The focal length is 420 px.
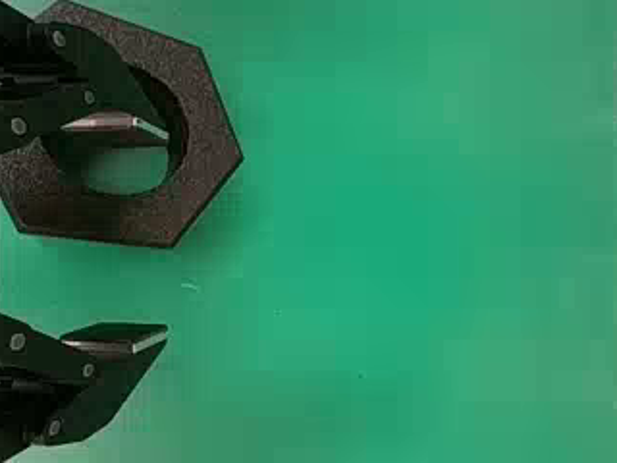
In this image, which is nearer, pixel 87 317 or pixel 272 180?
pixel 87 317

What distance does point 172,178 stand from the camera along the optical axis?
0.167m

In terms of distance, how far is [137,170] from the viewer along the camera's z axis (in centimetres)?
20.8

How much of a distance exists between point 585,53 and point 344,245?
1.141 ft

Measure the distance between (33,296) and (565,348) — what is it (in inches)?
15.91

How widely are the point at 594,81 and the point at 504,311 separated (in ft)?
0.887

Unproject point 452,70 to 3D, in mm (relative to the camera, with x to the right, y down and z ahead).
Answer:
(109, -122, 307)

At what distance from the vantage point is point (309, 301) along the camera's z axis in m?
0.244

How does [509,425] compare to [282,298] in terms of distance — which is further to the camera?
[509,425]

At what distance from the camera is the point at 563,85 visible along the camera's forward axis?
378 millimetres

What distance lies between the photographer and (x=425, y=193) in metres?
0.288

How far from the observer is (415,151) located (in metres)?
0.286

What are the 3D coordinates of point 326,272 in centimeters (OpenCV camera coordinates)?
(1.1, 2.5, 25.0)

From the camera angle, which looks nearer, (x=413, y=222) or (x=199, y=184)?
(x=199, y=184)

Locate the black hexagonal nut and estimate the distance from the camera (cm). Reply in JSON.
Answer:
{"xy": [207, 153], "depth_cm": 17.3}

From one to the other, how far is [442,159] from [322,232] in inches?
4.50

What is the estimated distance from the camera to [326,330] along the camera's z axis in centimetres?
24.9

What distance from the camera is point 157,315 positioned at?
0.209 metres
